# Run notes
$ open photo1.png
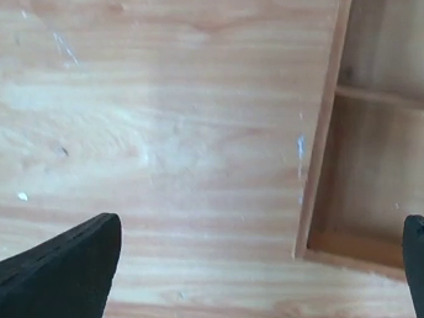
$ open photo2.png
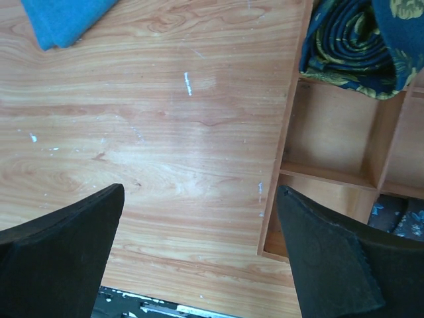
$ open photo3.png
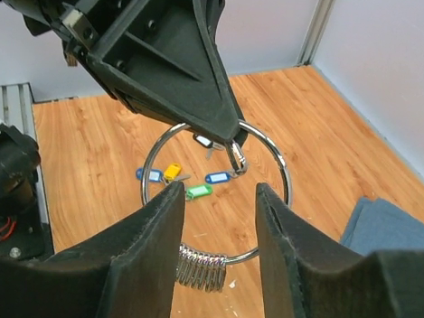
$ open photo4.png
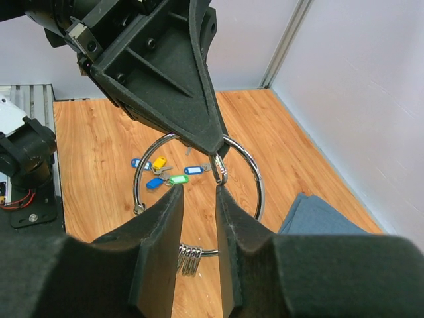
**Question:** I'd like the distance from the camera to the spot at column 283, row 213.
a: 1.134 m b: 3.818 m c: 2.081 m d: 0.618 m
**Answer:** d

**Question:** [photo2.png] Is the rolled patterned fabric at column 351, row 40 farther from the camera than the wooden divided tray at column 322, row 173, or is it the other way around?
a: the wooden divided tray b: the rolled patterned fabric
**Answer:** a

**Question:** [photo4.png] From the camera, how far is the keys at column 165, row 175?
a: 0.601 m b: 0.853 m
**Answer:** a

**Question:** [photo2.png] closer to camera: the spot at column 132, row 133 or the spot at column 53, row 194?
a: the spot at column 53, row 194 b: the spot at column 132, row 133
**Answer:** b

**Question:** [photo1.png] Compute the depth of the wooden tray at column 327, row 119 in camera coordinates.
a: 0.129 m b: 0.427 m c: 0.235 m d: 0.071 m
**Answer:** c

